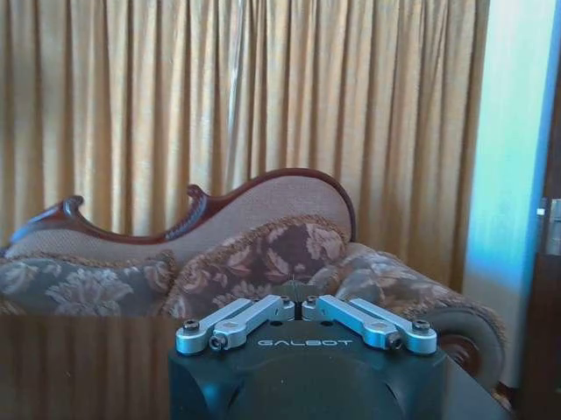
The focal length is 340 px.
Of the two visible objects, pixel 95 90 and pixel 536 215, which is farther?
pixel 95 90

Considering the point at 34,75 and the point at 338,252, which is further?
the point at 34,75

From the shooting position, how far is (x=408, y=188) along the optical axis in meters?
2.27

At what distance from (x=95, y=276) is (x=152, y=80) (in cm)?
126.3

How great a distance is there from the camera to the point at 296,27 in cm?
215.5

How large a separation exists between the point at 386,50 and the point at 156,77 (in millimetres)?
1466

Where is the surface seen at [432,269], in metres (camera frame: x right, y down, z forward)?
(1.074, 0.401, 2.354)

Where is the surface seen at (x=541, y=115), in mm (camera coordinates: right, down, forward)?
(1145, -418, 1472)

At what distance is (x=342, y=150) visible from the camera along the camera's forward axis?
2259 mm

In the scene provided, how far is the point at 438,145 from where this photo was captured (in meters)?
2.31

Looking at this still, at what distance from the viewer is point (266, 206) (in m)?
1.62

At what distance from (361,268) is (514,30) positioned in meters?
1.44

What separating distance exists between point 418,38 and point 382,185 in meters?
0.99

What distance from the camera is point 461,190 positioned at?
230.8cm

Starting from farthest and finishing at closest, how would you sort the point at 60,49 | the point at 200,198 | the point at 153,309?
the point at 60,49 > the point at 200,198 > the point at 153,309

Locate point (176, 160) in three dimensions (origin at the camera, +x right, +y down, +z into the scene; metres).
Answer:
(-0.624, -0.321, 2.130)

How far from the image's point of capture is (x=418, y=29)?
2.22 metres

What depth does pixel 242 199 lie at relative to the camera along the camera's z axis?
1665 mm

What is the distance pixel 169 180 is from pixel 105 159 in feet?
1.35

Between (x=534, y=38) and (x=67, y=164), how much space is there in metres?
2.57

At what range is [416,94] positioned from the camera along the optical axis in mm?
2242

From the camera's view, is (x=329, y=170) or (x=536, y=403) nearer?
(x=536, y=403)

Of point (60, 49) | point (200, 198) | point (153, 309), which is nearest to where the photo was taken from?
point (153, 309)
